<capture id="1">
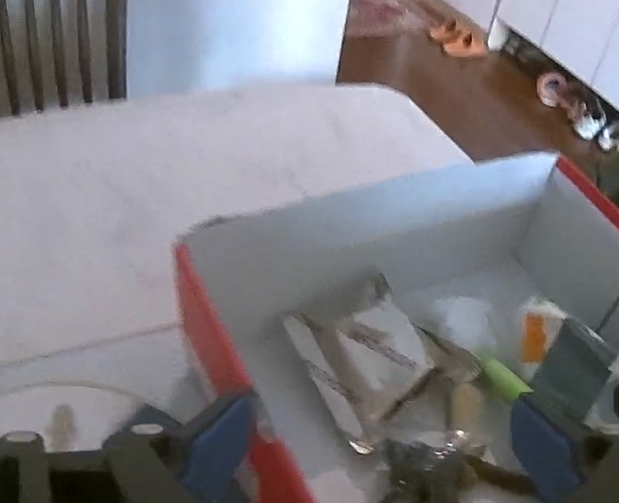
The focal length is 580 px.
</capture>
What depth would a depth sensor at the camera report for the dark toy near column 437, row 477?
approximately 29.3 cm
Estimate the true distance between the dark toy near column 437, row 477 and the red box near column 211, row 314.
approximately 15.0 cm
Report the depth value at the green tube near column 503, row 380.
approximately 34.8 cm
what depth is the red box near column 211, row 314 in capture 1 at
approximately 26.0 cm
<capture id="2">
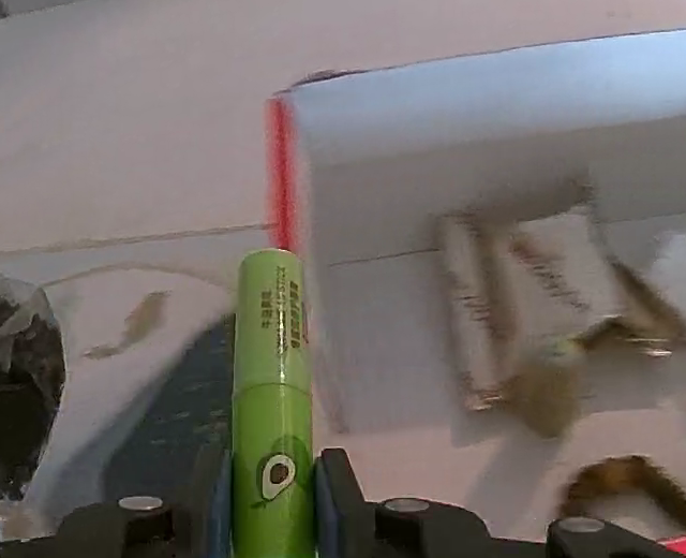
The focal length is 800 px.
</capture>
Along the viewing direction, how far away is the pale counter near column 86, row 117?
approximately 53.1 cm
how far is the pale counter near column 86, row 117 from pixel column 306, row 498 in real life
approximately 45.6 cm
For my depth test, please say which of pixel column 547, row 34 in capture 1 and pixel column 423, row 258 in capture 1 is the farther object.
pixel column 547, row 34 in capture 1
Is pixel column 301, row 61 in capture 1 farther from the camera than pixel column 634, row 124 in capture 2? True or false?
true
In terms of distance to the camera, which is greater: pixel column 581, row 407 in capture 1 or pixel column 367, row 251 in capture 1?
pixel column 367, row 251 in capture 1
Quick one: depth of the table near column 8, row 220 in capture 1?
approximately 43.4 cm
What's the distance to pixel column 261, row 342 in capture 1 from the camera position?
approximately 37.7 cm
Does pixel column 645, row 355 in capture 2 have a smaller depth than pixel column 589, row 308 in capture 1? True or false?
true
